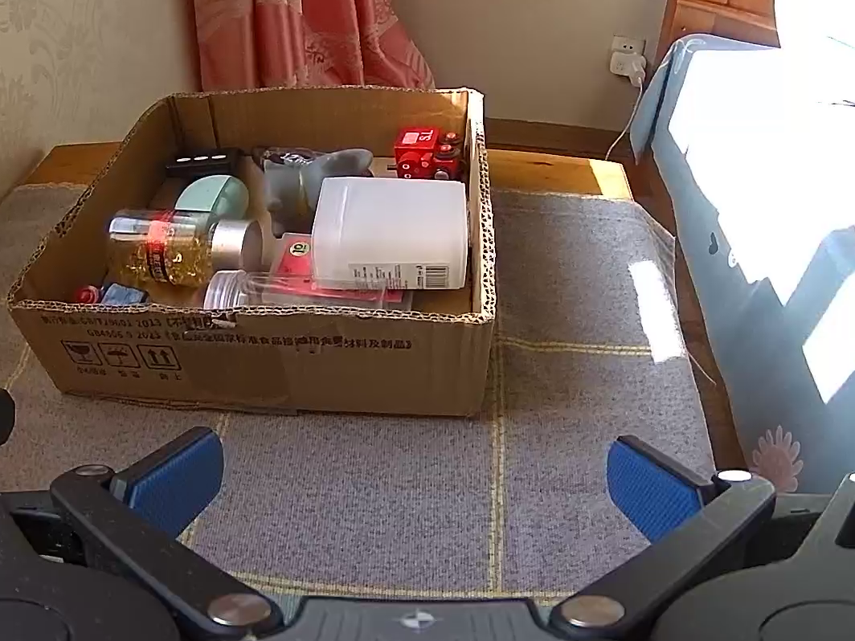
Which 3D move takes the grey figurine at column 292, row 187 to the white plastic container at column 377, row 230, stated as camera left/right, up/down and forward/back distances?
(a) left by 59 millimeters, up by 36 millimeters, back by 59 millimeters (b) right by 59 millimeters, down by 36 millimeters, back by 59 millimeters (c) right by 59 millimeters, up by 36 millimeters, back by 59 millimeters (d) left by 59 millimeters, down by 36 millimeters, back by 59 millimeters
b
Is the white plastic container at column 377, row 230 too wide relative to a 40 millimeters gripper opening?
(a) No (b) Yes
b
